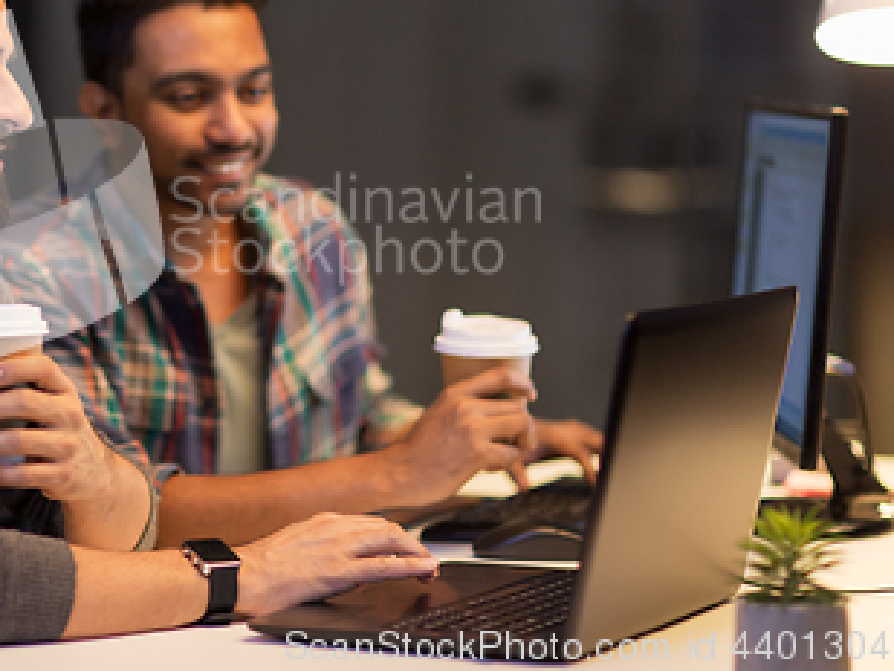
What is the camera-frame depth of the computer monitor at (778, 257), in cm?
208.7
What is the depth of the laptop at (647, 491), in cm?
189.5
